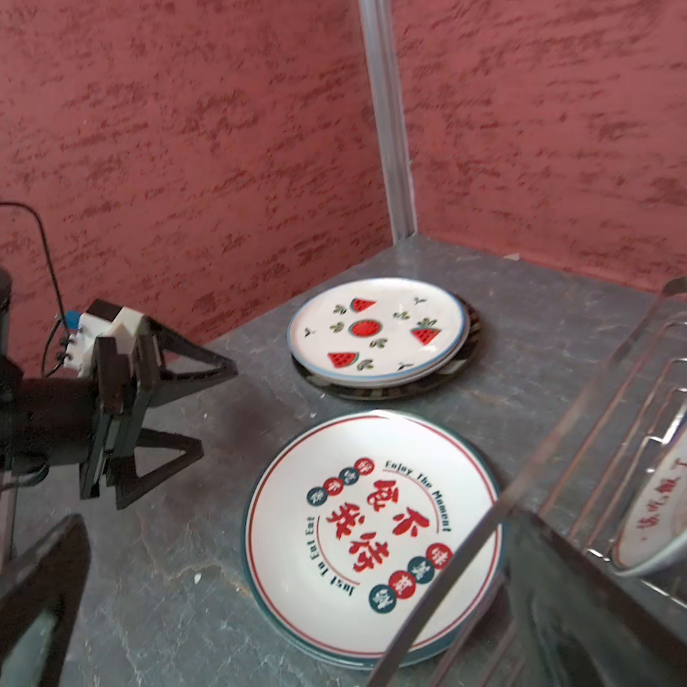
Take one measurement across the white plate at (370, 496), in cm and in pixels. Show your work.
Physical size ≈ 19.3 cm
Edge pixels: (277, 625), (426, 421)
Apparent size = √((426 − 277)² + (625 − 421)²) = 253 px
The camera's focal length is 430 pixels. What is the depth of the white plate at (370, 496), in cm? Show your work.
Depth = focal length × physical size / apparent size = 430 × 19.3 / 253 = 32.8 cm
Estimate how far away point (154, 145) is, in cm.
60.2
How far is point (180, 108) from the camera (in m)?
0.61
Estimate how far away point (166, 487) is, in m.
0.43
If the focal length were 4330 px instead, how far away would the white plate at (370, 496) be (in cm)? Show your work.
Depth = focal length × physical size / apparent size = 4330 × 19.3 / 253 = 330.3 cm
